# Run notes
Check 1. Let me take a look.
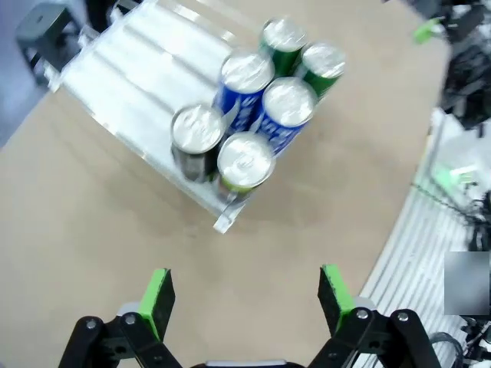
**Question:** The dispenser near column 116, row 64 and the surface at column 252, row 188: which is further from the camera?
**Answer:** The dispenser near column 116, row 64.

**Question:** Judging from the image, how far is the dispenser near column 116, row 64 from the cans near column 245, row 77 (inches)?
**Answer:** 10.2 inches.

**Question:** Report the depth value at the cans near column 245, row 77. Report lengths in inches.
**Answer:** 10.0 inches.

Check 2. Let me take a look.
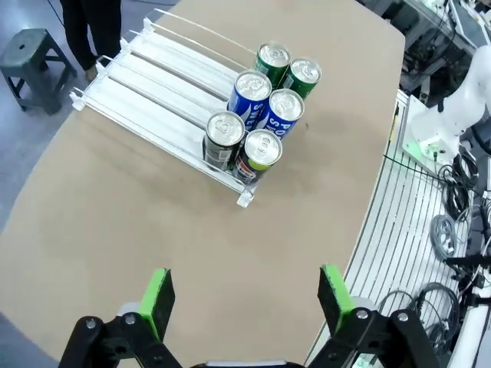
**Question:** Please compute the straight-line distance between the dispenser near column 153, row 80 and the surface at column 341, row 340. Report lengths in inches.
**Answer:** 20.4 inches.

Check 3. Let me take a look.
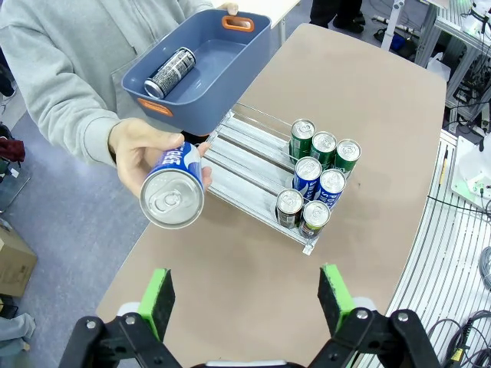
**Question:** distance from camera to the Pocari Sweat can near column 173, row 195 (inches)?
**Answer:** 11.1 inches.

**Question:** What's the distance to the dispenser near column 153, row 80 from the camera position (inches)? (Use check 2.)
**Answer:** 19.0 inches.

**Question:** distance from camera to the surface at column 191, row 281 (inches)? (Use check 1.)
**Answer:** 13.4 inches.

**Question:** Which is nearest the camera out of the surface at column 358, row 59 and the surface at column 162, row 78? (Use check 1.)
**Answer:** The surface at column 162, row 78.

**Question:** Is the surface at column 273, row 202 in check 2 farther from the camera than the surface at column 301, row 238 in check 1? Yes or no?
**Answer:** Yes.

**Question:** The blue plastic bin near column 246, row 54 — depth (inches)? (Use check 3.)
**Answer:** 18.4 inches.

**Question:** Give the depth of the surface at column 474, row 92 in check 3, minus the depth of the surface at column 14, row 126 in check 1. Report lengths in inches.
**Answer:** 12.8 inches.

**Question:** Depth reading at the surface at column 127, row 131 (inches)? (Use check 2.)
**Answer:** 17.9 inches.

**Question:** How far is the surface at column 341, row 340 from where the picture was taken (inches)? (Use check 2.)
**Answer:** 3.3 inches.

